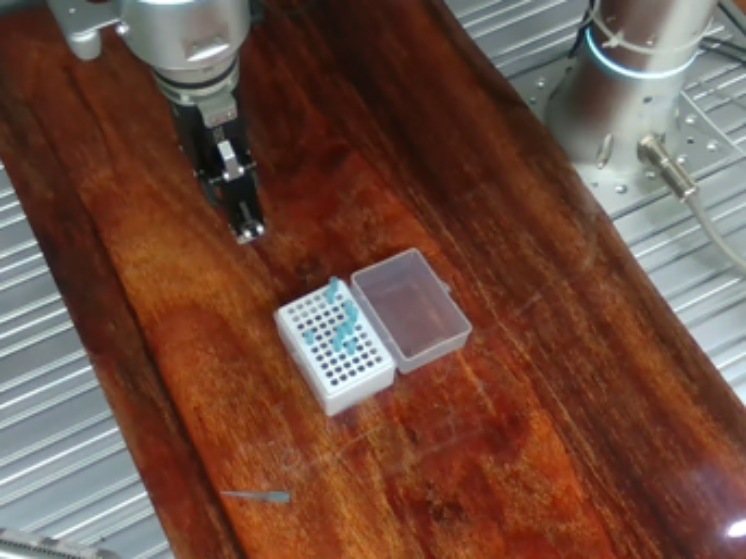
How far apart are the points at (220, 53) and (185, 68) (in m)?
0.028
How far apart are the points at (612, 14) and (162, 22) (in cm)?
52.7
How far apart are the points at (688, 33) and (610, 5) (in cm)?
8.5
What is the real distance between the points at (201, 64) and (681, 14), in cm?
51.7
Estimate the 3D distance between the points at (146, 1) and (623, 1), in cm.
52.6
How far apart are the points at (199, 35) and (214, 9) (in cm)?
2.3
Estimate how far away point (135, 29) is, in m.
0.714
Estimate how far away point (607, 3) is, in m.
1.035
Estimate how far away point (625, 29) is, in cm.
103.6
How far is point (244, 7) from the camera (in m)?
0.738
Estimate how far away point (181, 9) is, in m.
0.689
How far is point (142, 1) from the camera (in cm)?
69.4
